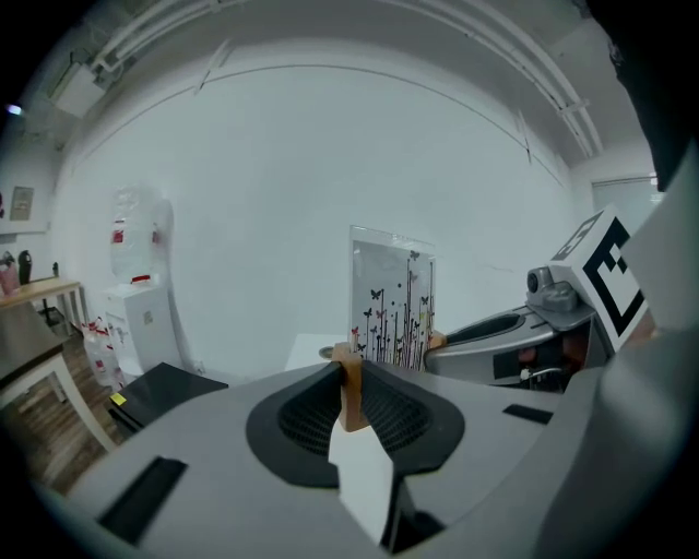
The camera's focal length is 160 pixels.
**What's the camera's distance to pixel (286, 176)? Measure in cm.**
63cm

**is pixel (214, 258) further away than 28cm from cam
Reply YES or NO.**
YES

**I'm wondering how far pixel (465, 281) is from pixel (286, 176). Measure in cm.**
105cm

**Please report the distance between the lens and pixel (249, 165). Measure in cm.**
60cm

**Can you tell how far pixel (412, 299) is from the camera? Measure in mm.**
123mm

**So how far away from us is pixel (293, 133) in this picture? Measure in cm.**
59cm

